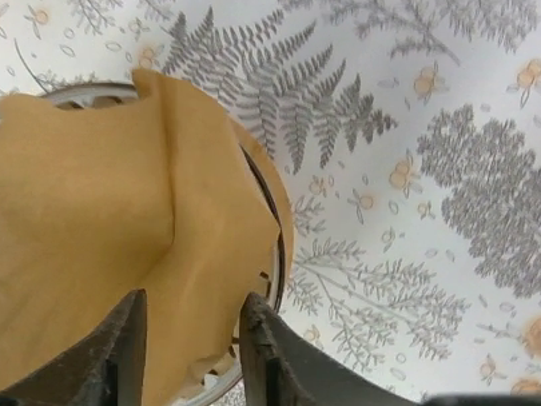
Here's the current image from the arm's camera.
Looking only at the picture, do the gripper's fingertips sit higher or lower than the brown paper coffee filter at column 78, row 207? lower
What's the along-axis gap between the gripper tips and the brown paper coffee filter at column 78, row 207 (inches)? about 1.4 in
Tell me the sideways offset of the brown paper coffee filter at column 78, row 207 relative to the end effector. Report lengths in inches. 1.4 in left
